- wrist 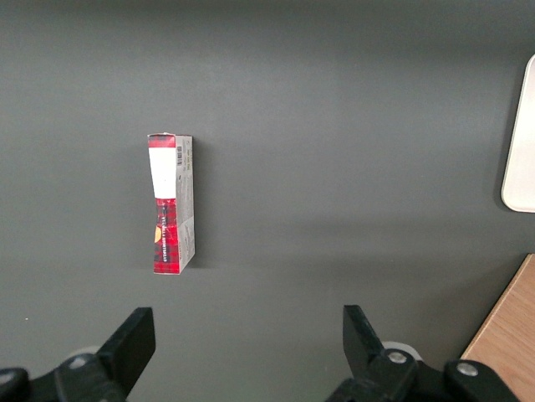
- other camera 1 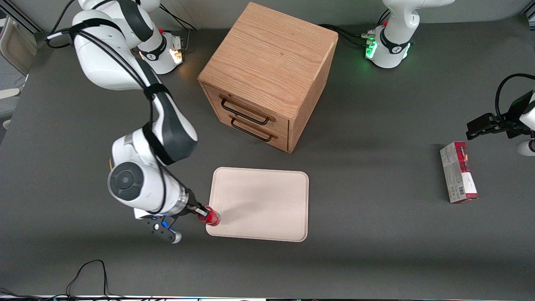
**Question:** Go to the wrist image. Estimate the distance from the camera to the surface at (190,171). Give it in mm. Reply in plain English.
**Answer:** About 523 millimeters from the camera.

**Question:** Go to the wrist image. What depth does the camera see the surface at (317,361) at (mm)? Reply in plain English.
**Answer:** Around 617 millimeters.

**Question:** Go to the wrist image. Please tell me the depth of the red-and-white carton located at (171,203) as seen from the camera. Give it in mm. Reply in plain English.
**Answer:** The camera is 456 millimeters from the red-and-white carton located at (171,203).

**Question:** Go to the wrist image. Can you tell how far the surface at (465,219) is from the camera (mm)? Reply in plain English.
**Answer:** About 556 millimeters.

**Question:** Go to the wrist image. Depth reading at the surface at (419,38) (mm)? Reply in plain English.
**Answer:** About 498 millimeters from the camera.

